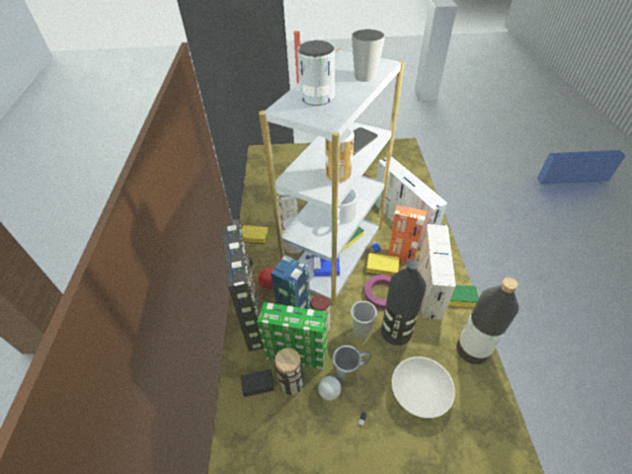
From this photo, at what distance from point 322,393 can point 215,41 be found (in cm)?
172.0

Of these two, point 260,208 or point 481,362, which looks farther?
point 260,208

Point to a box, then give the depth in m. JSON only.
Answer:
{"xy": [294, 333], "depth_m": 0.948}

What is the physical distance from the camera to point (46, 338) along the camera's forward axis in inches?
25.34

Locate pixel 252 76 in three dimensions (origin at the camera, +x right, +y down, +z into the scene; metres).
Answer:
(-0.333, -0.839, 2.066)

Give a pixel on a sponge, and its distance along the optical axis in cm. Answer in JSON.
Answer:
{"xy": [464, 296], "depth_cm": 117.9}

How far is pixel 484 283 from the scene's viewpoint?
2395 mm

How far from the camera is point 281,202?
1.352m

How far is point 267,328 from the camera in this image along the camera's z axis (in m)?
0.957

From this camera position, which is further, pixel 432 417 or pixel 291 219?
pixel 291 219

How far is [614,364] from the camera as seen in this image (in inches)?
80.02

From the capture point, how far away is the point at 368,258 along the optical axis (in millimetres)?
1287

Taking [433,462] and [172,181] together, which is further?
[172,181]

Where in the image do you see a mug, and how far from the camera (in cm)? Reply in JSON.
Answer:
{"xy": [348, 361], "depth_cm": 107.6}

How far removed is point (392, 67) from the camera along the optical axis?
963 mm

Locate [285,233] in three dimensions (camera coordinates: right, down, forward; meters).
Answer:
(-0.086, -0.010, 1.125)

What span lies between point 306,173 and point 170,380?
71.1 centimetres

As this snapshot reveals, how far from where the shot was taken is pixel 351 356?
3.442 ft

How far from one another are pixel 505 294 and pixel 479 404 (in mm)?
317

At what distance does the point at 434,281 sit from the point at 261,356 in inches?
20.26
